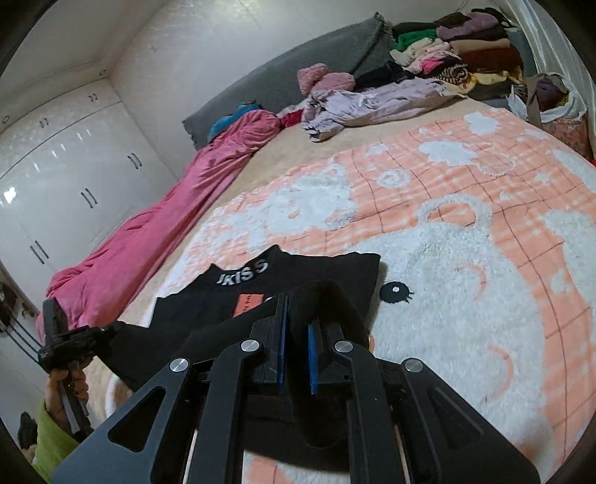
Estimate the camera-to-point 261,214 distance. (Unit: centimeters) 50.1
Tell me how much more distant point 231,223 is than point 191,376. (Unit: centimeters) 49.9
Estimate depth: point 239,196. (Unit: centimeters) 70.1
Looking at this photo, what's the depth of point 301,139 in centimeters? 96.4
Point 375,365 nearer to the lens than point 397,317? yes
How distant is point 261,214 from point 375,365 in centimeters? 46.1
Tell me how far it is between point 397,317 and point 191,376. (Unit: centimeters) 17.7
